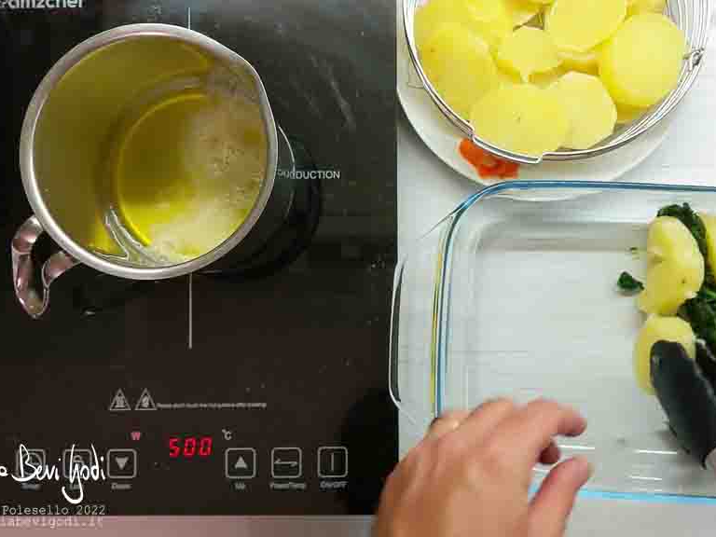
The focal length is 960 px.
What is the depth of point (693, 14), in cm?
62.9
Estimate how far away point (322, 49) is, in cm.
61.5
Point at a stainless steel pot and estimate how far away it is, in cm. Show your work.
Pixel: (77, 158)
Opposite edges: (18, 296), (192, 33)
Span in pixels = √((192 - 18)² + (296 - 33)²) = 315 px
True span ≈ 17.5 cm
Distance = focal length · true span / span in pixels = 960 · 17.5 / 315 = 53.3 cm
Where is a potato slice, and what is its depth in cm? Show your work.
Pixel: (520, 119)
Opposite edges: (471, 113), (568, 126)
Span in pixels = √((568 - 471)² + (126 - 113)²) = 98 px
True span ≈ 6.1 cm
Distance = focal length · true span / span in pixels = 960 · 6.1 / 98 = 59.8 cm
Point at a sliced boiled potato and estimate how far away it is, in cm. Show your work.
Pixel: (670, 267)
Opposite edges: (665, 314), (676, 219)
Span in pixels = √((676 - 665)² + (314 - 219)²) = 96 px
True span ≈ 5.8 cm
Distance = focal length · true span / span in pixels = 960 · 5.8 / 96 = 58.0 cm
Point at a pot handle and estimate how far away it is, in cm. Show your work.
Pixel: (28, 268)
Opposite edges: (32, 216), (37, 317)
Span in pixels = √((37 - 32)² + (317 - 216)²) = 101 px
True span ≈ 5.7 cm
Distance = focal length · true span / span in pixels = 960 · 5.7 / 101 = 54.2 cm
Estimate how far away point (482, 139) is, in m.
0.599
